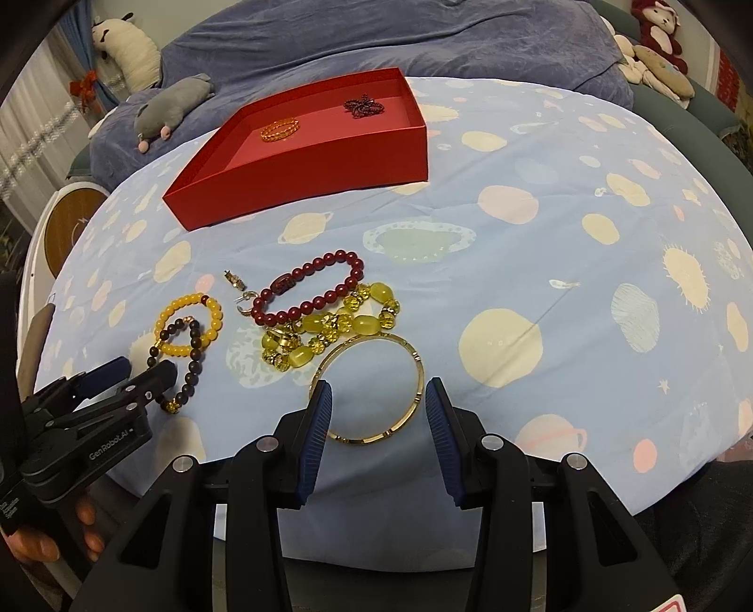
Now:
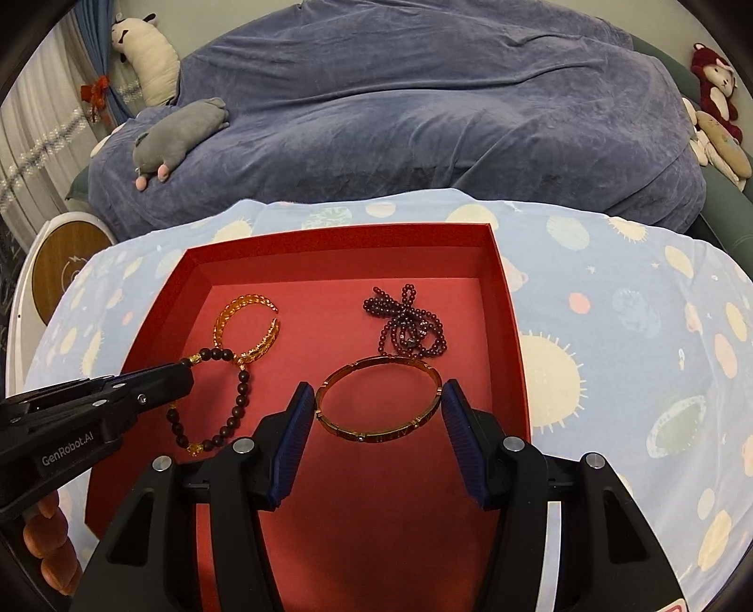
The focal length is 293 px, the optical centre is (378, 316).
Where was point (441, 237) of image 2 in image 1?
[377, 76]
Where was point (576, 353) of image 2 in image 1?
[455, 108]
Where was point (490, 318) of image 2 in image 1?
[403, 97]
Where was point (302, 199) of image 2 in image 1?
hidden
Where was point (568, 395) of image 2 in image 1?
[450, 115]
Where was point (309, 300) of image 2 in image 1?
[315, 115]
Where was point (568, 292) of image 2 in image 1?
[452, 96]
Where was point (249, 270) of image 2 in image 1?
[279, 112]
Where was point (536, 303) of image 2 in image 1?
[432, 99]
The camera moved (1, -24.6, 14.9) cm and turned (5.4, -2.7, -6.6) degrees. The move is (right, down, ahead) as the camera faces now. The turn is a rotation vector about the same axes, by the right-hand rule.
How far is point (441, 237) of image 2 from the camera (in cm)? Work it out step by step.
Same point in image 1: (377, 76)
Lens distortion: too large to triangulate
Estimated depth ≈ 18.0 cm
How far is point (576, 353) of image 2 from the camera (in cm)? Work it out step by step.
Same point in image 1: (455, 108)
Lens distortion: too large to triangulate
Estimated depth ≈ 15.9 cm
